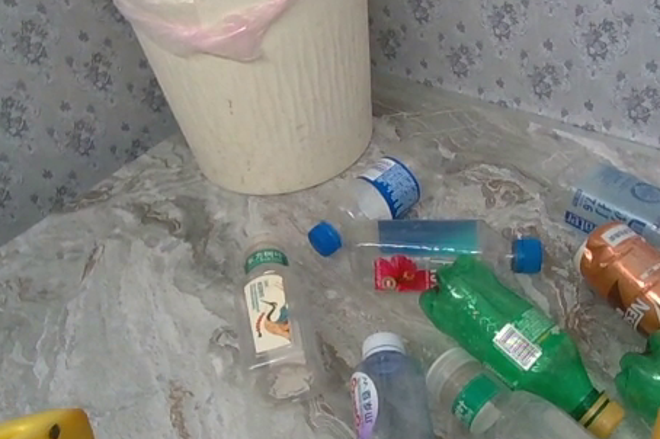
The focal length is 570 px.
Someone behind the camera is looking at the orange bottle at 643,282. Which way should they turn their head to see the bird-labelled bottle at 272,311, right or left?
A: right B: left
B
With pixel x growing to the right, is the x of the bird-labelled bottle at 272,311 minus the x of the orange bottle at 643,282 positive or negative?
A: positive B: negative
B
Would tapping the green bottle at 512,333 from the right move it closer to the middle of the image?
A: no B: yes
B
